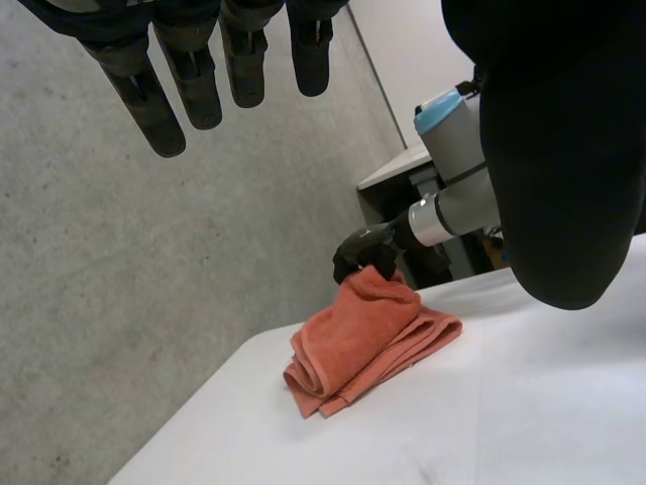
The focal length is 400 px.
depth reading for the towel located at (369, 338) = 51.8 cm
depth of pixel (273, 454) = 46.4 cm
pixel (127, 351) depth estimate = 67.1 cm
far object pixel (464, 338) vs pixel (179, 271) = pixel (179, 271)
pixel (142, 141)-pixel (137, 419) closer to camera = pixel (137, 419)
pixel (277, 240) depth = 113.1 cm
